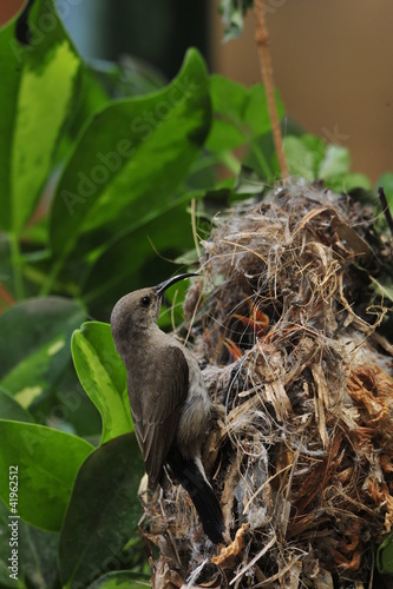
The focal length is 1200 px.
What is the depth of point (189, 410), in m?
0.40
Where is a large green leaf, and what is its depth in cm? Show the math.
Position in the image: (131, 160)
Edges: (53, 250), (207, 75)
Span in pixels = sqrt((207 - 53)^2 + (250 - 75)^2) = 233 px
True span ≈ 10.0 cm
Depth = focal length * true span / span in pixels = 1200 * 10.0 / 233 = 51.5 cm
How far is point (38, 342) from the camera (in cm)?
48.9
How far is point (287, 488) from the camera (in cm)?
37.1
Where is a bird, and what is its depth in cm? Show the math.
Position in the image: (165, 399)
Edges: (135, 291), (215, 543)
Span in pixels = sqrt((215 - 135)^2 + (543 - 291)^2) = 264 px
True span ≈ 9.0 cm
Depth = focal length * true span / span in pixels = 1200 * 9.0 / 264 = 40.9 cm
